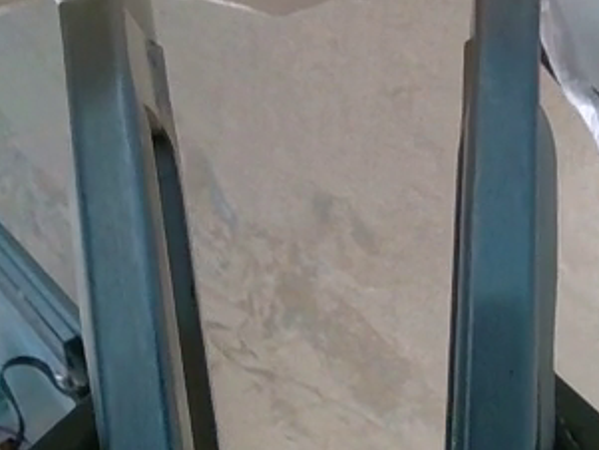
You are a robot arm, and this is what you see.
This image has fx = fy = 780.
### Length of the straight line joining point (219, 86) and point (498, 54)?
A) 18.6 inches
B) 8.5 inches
B

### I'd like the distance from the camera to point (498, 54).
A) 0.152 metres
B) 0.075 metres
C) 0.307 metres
B

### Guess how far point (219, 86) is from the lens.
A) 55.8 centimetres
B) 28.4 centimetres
B

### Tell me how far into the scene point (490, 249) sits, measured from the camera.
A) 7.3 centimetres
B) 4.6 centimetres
A

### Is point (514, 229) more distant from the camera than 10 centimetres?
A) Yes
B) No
B

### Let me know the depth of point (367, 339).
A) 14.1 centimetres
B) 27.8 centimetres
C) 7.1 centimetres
B

